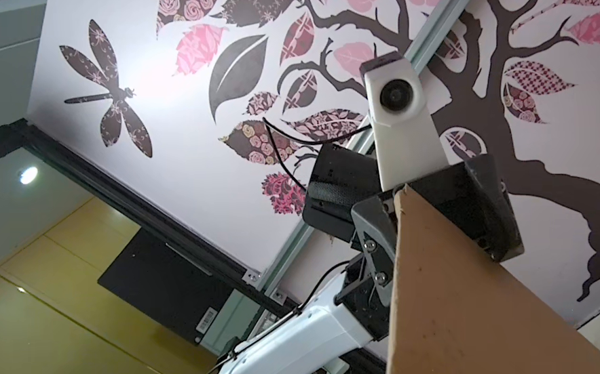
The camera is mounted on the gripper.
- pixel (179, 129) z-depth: 0.817 m
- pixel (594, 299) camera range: 0.681 m
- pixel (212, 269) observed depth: 0.901 m
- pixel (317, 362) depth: 0.428 m
